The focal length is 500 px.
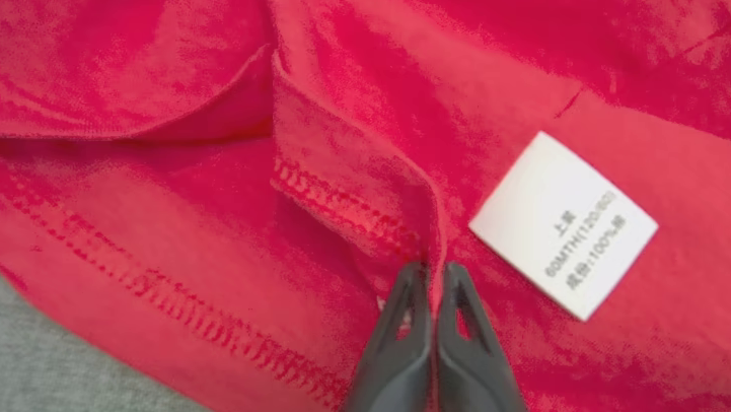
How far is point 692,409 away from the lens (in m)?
0.100

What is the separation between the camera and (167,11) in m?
0.124

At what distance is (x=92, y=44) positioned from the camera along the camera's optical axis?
12.0 cm

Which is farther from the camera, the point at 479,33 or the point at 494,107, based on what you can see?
the point at 479,33

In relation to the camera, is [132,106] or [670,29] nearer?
[132,106]

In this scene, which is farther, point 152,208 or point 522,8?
point 522,8

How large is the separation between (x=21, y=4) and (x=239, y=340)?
85 millimetres

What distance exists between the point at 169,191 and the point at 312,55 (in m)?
0.045

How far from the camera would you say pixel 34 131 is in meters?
0.107

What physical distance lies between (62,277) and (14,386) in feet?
0.072

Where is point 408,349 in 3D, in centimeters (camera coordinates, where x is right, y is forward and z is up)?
(0.7, 7.9, -2.3)

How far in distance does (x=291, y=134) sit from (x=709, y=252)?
9.4 cm

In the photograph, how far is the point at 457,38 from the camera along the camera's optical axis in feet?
0.445

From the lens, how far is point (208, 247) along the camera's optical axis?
0.113 metres

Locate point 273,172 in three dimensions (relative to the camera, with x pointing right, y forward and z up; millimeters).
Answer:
(-20, 111, 7)

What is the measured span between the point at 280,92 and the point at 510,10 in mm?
73

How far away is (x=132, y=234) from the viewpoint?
111 mm

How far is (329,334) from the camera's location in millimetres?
111

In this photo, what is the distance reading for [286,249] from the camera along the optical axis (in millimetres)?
116

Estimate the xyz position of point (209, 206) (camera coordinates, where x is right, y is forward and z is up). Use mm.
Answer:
(-35, 116, 0)
